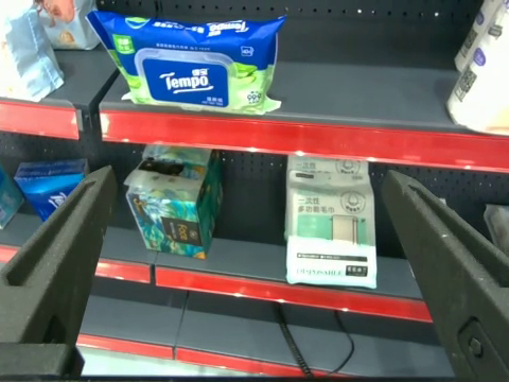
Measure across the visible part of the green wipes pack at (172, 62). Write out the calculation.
True size ≈ 17.5 cm
Opposite edges: (113, 60), (274, 66)
Size in the image = √((274 - 113)² + (66 - 60)²) = 161 px
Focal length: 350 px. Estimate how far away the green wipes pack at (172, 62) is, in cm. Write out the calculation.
Depth = focal length × true size / size in the image = 350 × 17.5 / 161 = 38.0 cm
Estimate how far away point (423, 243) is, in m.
0.104
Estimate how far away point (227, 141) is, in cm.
41.6
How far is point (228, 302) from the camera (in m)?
0.988
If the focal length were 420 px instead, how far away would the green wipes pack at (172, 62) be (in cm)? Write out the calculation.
Depth = focal length × true size / size in the image = 420 × 17.5 / 161 = 45.7 cm
